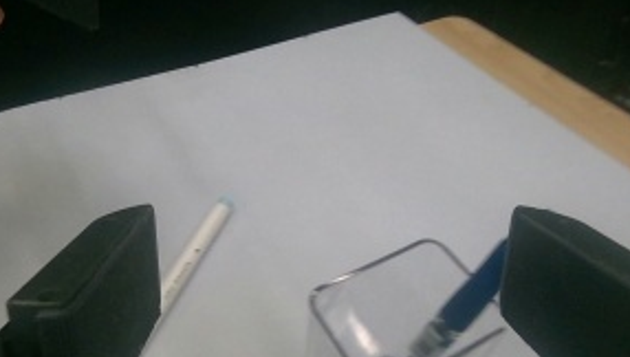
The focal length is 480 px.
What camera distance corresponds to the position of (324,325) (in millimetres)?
165

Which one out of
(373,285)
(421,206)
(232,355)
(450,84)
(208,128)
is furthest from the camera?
(450,84)

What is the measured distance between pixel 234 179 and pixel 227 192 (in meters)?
0.015

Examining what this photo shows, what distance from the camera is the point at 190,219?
1.073ft

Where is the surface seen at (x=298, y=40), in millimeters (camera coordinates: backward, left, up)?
(-515, 18, 145)

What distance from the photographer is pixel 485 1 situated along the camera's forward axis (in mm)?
1418

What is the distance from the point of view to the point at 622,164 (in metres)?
0.430

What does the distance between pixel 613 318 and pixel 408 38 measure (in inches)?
19.60

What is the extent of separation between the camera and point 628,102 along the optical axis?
5.590 ft

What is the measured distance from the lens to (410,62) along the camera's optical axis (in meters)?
0.497

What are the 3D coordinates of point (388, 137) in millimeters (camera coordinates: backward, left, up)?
(-408, -61, 34)

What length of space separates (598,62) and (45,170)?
5.221 ft

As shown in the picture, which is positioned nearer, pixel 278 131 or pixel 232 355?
pixel 232 355

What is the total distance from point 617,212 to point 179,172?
322mm

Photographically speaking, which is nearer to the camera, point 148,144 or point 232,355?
point 232,355

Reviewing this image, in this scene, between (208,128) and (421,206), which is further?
(208,128)

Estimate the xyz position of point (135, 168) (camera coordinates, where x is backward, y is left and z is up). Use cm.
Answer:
(-36.0, 13.8, 0.8)

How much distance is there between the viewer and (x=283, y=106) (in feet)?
1.407

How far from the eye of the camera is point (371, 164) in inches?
15.05

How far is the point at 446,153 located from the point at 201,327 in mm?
239

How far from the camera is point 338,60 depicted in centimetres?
49.1

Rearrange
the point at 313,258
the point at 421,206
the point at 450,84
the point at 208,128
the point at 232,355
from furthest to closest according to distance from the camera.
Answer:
the point at 450,84
the point at 208,128
the point at 421,206
the point at 313,258
the point at 232,355

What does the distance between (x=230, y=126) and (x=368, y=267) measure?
251 mm
